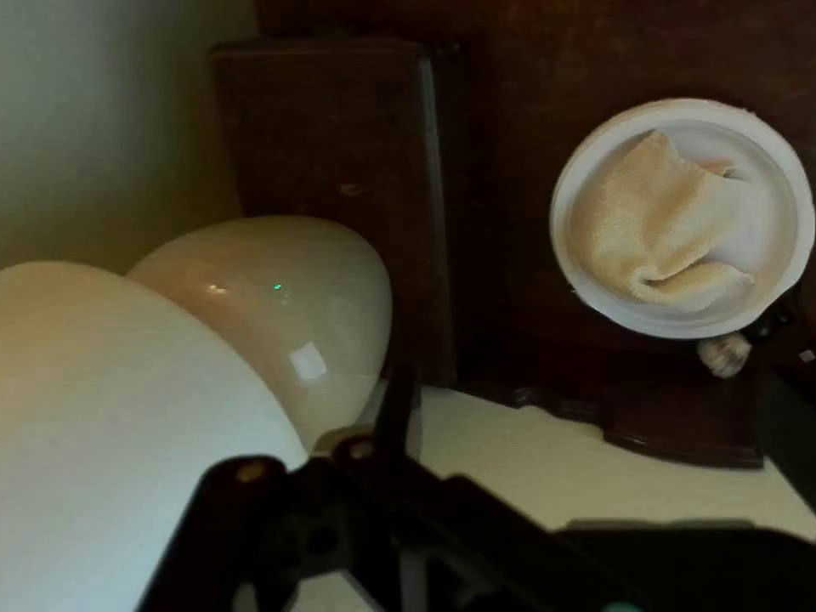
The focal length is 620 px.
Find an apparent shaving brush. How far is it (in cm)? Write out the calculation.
Position in the image: (724, 353)
Edges: (702, 362), (751, 350)
Span in pixels = √((751 - 702)² + (362 - 350)²) = 50 px
Actual span ≈ 5.3 cm
Depth = focal length · actual span / span in pixels = 620 · 5.3 / 50 = 65.7 cm
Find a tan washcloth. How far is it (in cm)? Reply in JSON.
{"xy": [666, 225], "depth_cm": 62.0}
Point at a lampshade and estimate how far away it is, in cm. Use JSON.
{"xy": [80, 442], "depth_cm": 29.1}
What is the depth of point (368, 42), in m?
0.56
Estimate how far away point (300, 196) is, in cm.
65.4
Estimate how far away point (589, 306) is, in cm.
74.4
